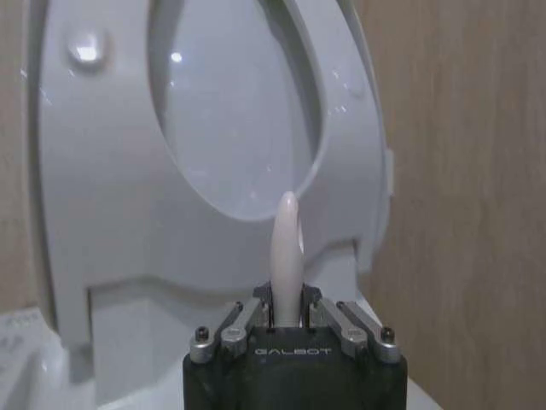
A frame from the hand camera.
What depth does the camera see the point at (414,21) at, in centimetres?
64.9 centimetres.
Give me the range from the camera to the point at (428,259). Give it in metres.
0.641 metres.
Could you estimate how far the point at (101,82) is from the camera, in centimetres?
24.0 centimetres.
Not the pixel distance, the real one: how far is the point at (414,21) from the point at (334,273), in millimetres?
549 millimetres.
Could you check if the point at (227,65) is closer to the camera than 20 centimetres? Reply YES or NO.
NO.
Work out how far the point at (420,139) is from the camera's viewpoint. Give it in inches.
25.6 inches.
